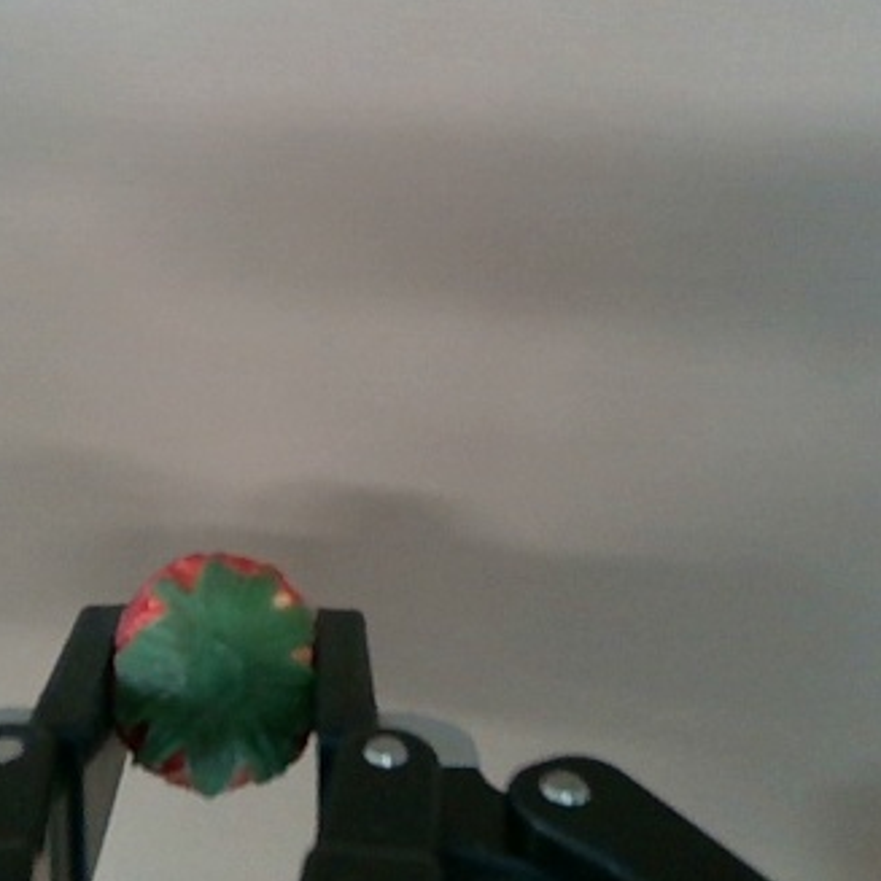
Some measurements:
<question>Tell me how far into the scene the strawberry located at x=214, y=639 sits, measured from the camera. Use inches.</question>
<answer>5.2 inches.</answer>
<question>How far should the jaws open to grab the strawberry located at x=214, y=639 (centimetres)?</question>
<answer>2.5 centimetres.</answer>
